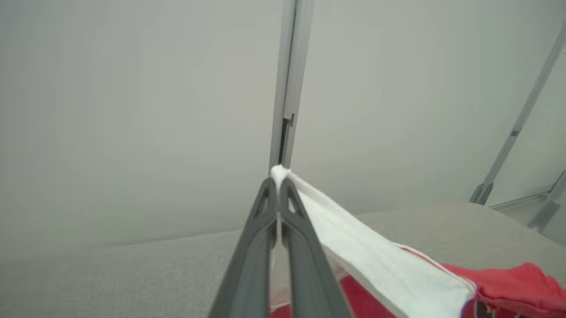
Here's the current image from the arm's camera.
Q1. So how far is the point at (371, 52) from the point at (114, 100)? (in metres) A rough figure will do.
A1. Roughly 0.63 metres in a straight line.

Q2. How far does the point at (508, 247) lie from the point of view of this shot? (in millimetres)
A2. 404 millimetres.

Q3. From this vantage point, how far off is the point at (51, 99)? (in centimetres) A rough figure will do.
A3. Depth: 41 centimetres.

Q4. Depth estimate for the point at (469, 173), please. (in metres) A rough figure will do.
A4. 0.94 metres, roughly.

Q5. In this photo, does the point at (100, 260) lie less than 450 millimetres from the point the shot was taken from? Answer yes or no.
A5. yes

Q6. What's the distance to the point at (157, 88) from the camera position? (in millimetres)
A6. Its depth is about 464 millimetres.

